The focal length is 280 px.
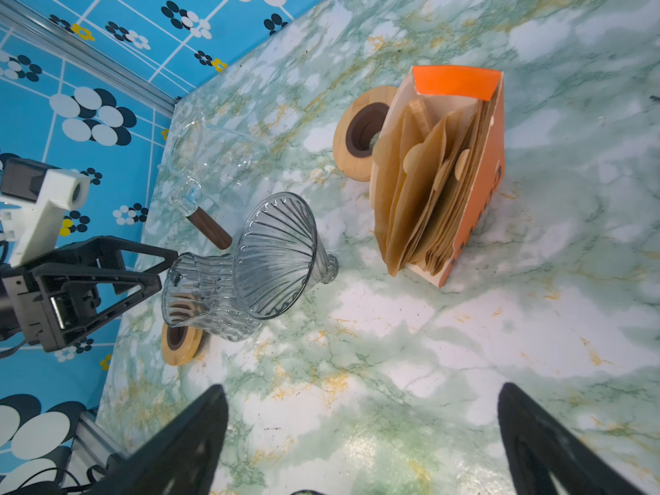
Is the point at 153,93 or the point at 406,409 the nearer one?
the point at 406,409

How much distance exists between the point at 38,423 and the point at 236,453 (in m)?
0.559

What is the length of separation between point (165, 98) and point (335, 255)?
77.3cm

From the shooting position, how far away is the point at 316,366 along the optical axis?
303mm

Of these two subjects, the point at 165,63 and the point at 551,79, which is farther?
the point at 165,63

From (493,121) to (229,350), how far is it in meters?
0.402

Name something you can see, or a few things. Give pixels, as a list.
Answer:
- grey ribbed glass dripper [274,256]
- orange box [482,172]
- clear glass server [208,149]

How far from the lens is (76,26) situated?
2.141 feet

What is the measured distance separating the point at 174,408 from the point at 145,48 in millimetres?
710

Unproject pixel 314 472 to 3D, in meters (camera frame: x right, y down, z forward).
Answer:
(-0.013, 0.206, 0.278)

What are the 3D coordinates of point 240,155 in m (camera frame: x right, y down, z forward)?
(-0.147, -0.147, 0.485)

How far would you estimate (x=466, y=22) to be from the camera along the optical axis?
27.0 centimetres

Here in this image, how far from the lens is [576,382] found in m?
0.165

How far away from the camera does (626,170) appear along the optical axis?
166mm

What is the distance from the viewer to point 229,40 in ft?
1.992

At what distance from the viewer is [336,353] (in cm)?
29.0

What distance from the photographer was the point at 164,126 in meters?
0.833

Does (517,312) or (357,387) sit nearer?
(517,312)
